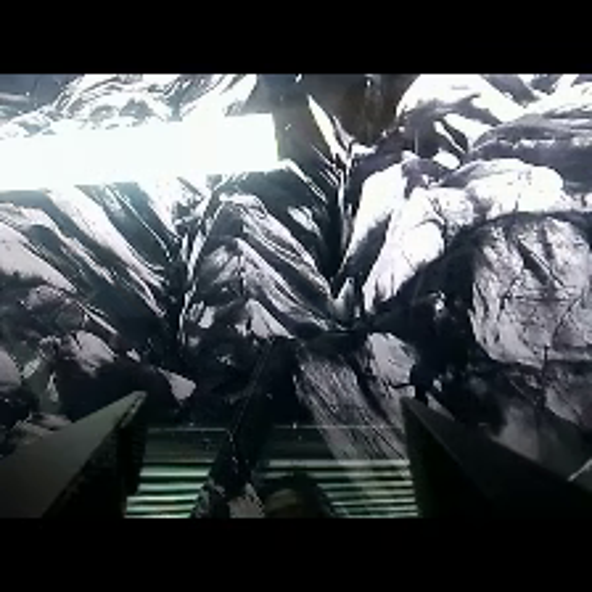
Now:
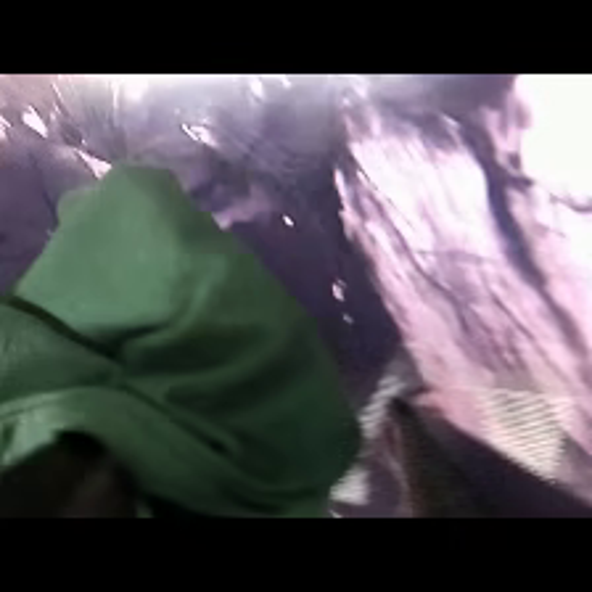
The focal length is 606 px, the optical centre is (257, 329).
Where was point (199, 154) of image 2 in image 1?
[219, 370]
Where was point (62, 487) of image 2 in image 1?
on the gripper
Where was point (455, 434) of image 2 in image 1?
on the gripper
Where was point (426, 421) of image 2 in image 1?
on the gripper
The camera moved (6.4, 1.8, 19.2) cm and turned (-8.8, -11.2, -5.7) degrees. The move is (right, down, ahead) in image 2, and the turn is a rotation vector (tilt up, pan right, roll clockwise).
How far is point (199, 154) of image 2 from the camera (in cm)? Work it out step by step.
Match in image 1: (219, 370)
Lens distortion: small
Corrected for the turn = (219, 370) rotated by (8.8, 11.2, 5.7) degrees = (339, 278)
Disparity in x = 339 - 199 = 140 px
Pixels from centre = 339 - 257 = 82 px
Depth = (focal length * move right - pixels from centre * move ahead) / disparity = (606 * 6.4 - 82 * 19.2) / 140 = (3878.4 - 1574.4) / 140 = 2304 / 140 = 16.5 cm
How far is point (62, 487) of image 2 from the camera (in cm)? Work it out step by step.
Match in image 1: it moves with the camera, so can't triangulate
Depth ~ 10.7 cm
